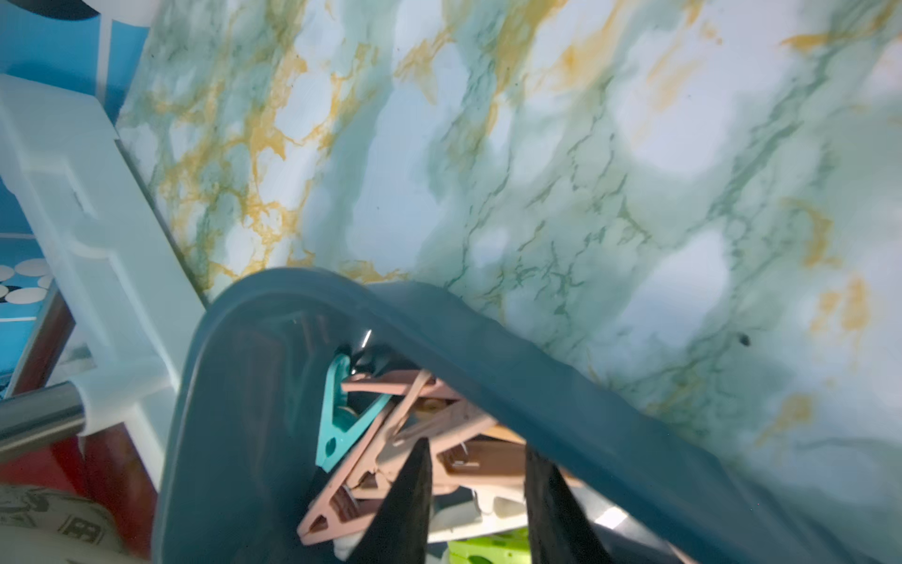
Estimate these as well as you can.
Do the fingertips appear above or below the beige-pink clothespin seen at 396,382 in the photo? below
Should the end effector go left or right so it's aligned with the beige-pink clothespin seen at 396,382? left
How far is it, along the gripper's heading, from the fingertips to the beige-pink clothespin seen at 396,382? 0.031m
